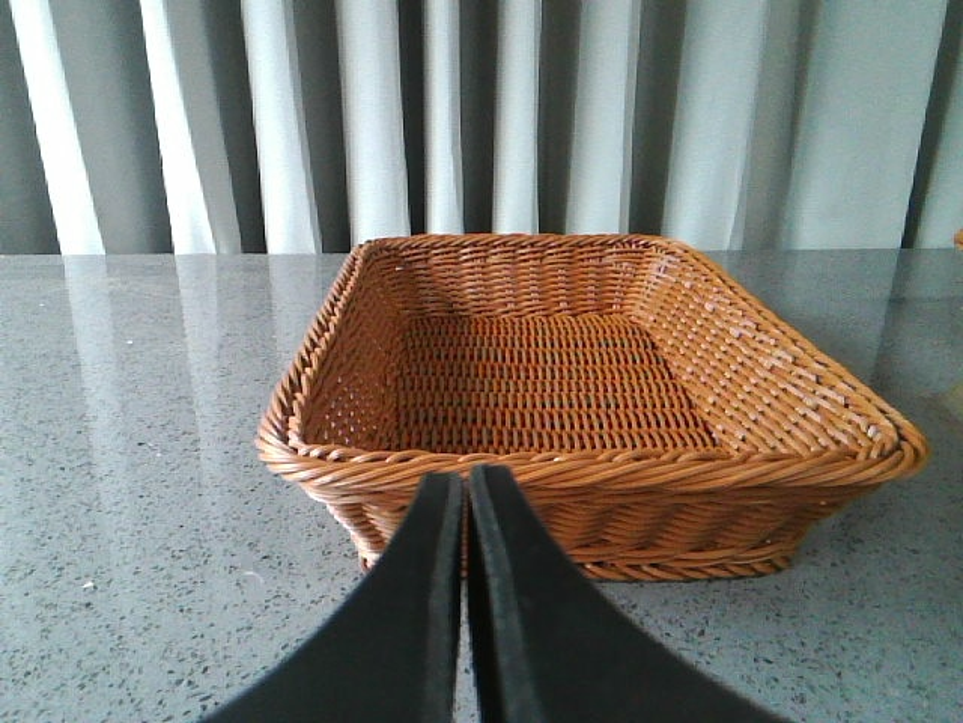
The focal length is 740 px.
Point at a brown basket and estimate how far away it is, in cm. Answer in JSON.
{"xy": [670, 425], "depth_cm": 39.9}
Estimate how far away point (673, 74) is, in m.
0.748
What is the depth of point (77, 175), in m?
0.729
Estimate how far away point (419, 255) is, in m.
0.548
